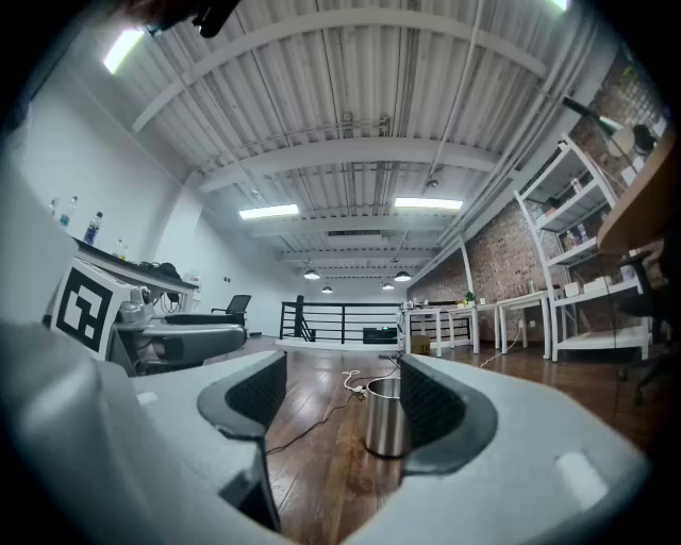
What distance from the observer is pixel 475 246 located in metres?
2.955

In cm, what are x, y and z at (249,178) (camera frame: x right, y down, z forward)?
(-143.9, -145.5, 204.1)

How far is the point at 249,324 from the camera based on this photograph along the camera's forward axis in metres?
3.844

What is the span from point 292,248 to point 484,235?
5352 millimetres

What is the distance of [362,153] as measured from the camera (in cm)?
179.6

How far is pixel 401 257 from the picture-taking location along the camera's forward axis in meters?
5.166

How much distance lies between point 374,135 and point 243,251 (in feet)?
12.362

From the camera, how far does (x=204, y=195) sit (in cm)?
224.2

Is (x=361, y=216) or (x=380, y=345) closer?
(x=380, y=345)

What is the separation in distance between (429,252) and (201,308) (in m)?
6.368

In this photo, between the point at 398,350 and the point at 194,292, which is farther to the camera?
the point at 398,350

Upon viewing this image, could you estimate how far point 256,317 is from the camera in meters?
4.177

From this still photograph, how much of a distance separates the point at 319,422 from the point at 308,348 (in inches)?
98.20

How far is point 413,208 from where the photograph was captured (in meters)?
3.255

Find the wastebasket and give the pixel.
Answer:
(382, 416)

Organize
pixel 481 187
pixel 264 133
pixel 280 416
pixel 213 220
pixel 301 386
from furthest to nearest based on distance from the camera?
pixel 213 220 → pixel 481 187 → pixel 264 133 → pixel 301 386 → pixel 280 416

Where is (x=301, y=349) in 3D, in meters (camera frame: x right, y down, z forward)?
(-0.809, 1.476, 2.877)

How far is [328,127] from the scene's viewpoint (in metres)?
1.689
